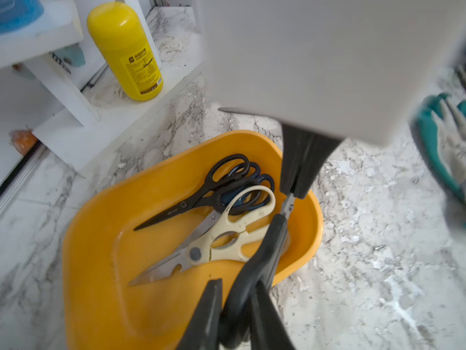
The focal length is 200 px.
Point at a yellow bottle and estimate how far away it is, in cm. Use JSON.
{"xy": [115, 28], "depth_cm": 26.4}
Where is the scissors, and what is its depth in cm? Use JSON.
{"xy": [195, 254], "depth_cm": 23.0}
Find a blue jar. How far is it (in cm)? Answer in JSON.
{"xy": [16, 12], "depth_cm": 19.9}
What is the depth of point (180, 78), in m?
0.38
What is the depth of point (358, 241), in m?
0.24
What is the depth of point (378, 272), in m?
0.22
